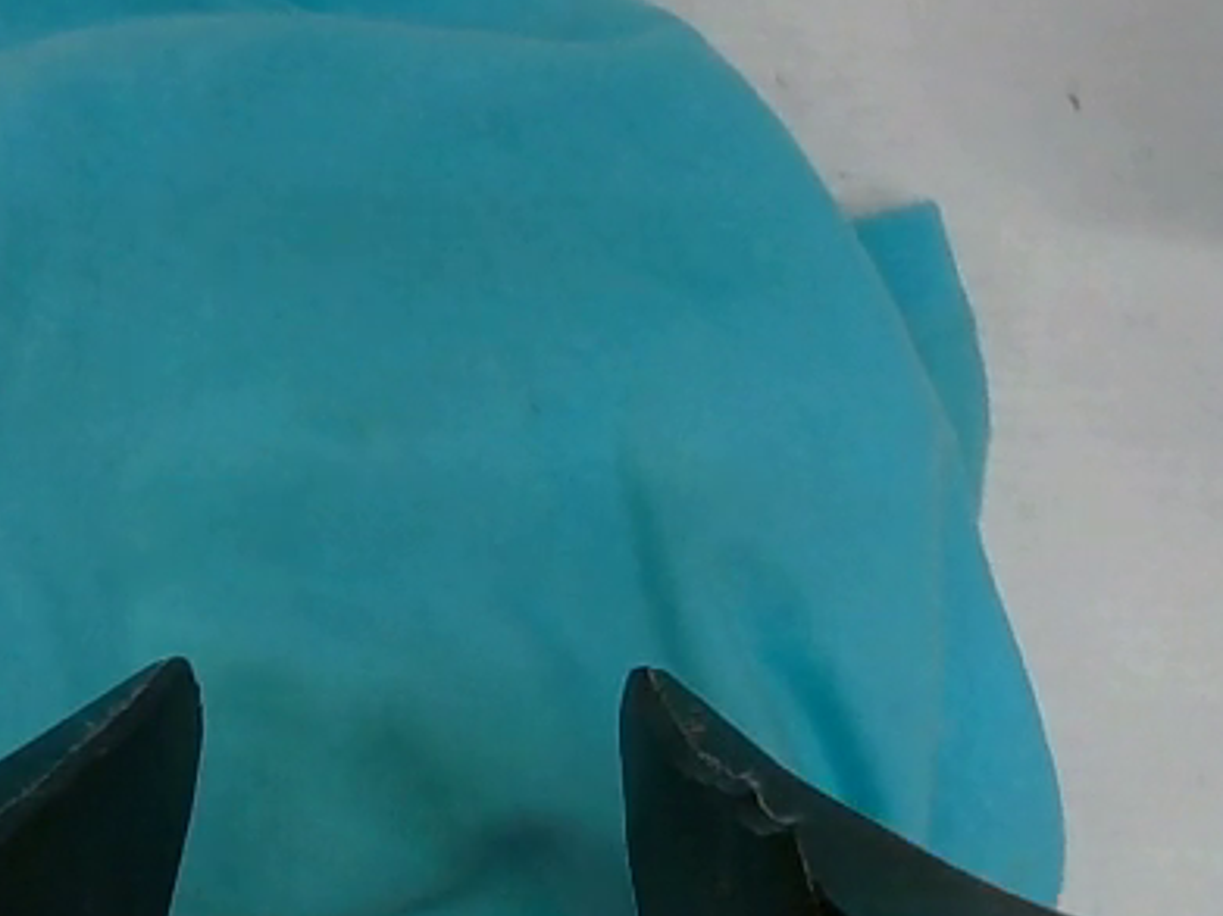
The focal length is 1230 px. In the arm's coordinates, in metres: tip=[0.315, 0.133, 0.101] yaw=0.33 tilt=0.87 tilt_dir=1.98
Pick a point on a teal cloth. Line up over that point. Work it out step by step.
Teal cloth: pixel (376, 339)
Where the gripper would land: (433, 671)
Error right in the image ≈ -0.011 m
Error up in the image ≈ 0.051 m
Image right, in the arm's axes = (cos(yaw), sin(yaw)) = (cos(0.33), sin(0.33)) = (0.946, 0.324)
Image up, in the arm's axes = (-sin(yaw), cos(yaw)) = (-0.324, 0.946)
Move = error right × image right + error up × image up = -0.011 × (0.946, 0.324) + 0.051 × (-0.324, 0.946) = (-0.027, 0.045) m
Goal = tip + move = (0.315, 0.133) + (-0.027, 0.045) = (0.288, 0.178) m
Distance to move = √((-0.027)² + 0.045²) = 0.052 m
Lined up before the move (within 0.02 m)? 0.052 ≥ 0.02, so no
